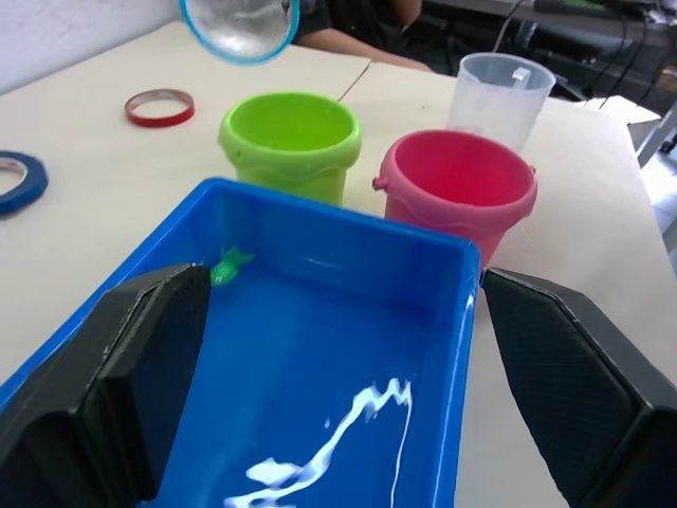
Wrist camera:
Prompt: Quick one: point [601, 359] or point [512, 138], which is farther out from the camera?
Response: Point [512, 138].

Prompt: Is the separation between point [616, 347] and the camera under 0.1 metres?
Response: Yes.

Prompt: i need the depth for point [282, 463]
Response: 0.221 metres.

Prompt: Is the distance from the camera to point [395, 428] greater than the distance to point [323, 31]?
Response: No.

